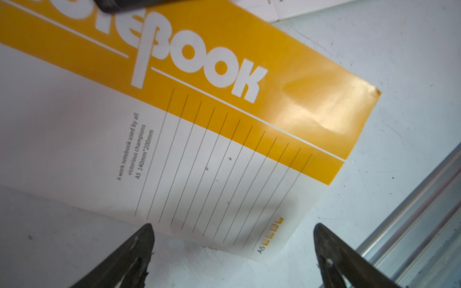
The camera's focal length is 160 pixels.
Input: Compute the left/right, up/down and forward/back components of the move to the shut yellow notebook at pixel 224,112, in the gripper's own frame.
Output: 0.004m left, 0.057m up and 0.037m forward
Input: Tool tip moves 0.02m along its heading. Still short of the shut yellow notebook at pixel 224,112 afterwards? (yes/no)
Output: yes
